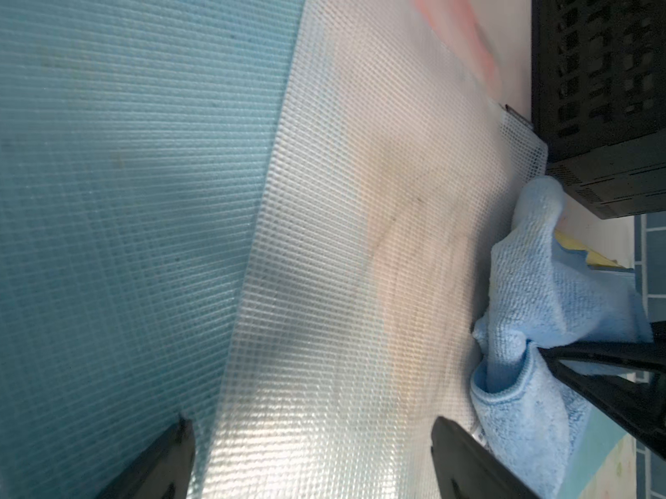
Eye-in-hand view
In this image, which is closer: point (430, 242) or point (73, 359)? point (73, 359)
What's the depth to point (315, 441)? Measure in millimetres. 120
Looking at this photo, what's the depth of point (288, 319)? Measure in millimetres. 115
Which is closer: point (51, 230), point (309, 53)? point (51, 230)
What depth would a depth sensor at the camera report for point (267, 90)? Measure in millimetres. 115
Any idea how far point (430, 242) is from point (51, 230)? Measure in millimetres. 173
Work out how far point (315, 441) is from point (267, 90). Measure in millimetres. 141
